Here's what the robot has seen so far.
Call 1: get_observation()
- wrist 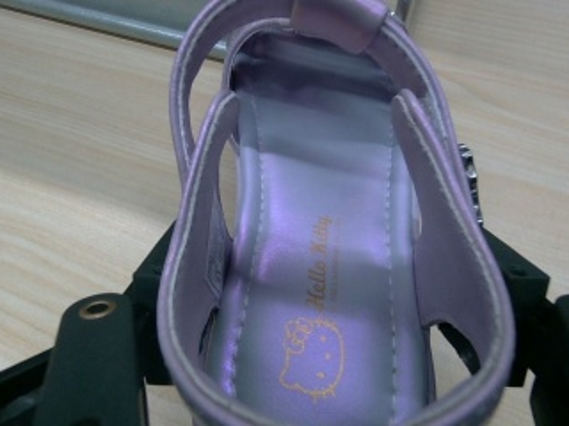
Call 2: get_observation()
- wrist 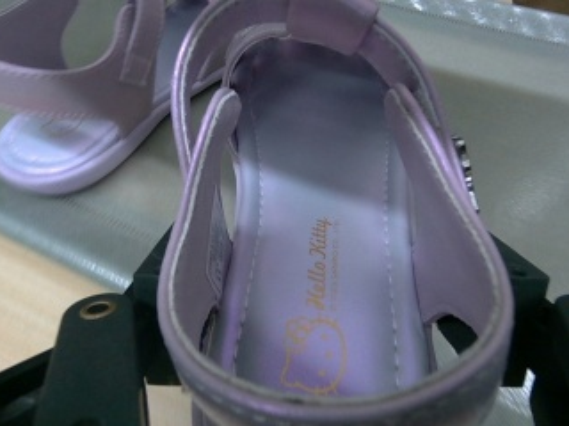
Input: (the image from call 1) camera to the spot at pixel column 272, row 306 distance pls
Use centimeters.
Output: About 8.4 cm
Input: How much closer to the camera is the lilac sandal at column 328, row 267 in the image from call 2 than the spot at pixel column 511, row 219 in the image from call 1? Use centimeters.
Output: 7.8 cm
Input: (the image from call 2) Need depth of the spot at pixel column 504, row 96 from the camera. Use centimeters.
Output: About 20.7 cm
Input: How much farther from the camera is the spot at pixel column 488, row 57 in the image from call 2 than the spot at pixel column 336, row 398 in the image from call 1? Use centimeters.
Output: 15.4 cm
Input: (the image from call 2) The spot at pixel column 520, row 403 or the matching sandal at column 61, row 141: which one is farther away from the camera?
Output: The matching sandal at column 61, row 141
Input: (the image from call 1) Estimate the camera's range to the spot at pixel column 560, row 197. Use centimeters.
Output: About 17.9 cm
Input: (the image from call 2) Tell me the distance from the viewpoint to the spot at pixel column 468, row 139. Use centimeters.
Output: About 18.9 cm
